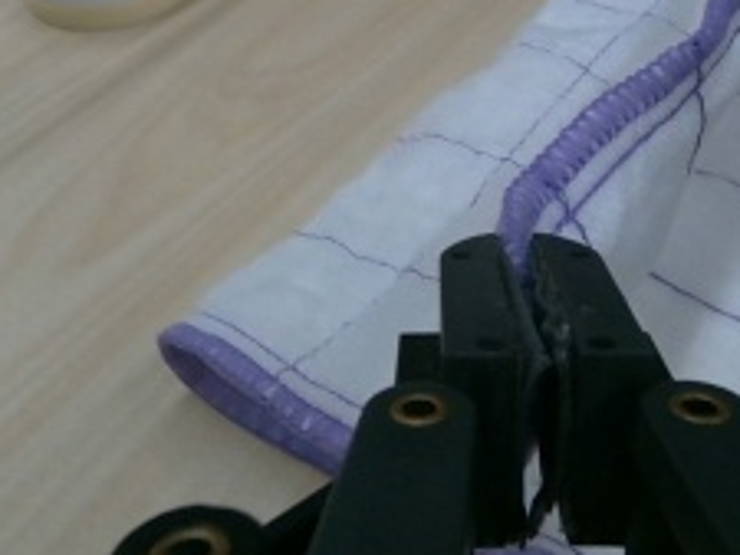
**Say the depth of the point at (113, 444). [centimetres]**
The picture puts the point at (113, 444) at a depth of 17 centimeters.

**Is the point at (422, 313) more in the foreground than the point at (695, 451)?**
no

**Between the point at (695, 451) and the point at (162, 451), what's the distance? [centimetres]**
The estimated distance from the point at (162, 451) to the point at (695, 451) is 13 centimeters.

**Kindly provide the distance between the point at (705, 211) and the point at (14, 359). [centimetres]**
The vector from the point at (705, 211) to the point at (14, 359) has a length of 19 centimeters.

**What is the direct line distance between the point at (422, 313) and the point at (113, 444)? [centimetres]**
Straight-line distance, the point at (422, 313) to the point at (113, 444): 8 centimeters.

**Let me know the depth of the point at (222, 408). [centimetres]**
The depth of the point at (222, 408) is 17 centimeters.

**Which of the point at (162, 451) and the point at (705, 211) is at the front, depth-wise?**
The point at (162, 451) and the point at (705, 211) differ in depth, and the closer of them is the point at (162, 451).

